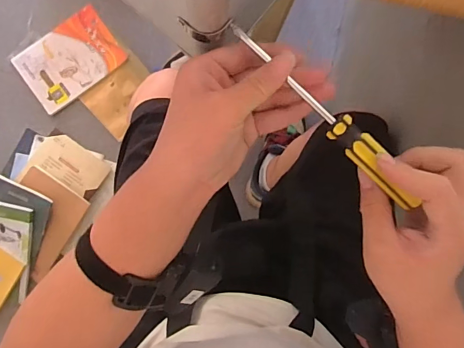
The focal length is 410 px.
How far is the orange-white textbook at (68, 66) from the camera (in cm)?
105.6
